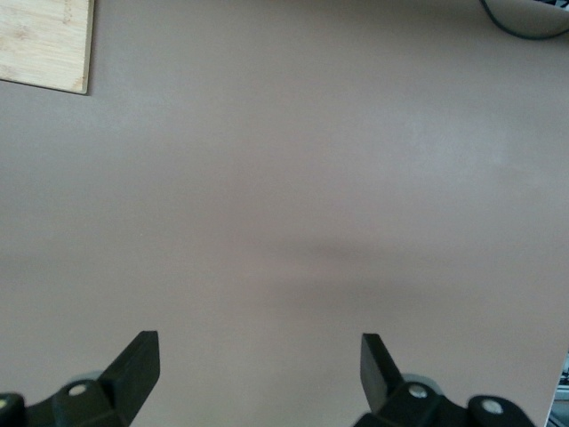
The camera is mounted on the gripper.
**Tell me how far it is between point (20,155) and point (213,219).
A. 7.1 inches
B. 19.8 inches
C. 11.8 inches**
C.

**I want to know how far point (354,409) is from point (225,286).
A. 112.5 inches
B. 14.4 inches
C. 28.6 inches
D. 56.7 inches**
B.

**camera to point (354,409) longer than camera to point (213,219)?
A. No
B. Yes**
B.

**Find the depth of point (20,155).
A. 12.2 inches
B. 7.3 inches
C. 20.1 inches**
C.

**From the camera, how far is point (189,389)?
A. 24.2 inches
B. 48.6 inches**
A.

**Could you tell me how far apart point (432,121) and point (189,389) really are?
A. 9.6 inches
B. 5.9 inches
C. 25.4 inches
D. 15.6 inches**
C.

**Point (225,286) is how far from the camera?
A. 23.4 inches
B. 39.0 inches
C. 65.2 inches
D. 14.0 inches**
A.

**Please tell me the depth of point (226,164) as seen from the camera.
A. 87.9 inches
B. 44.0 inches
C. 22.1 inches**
C.

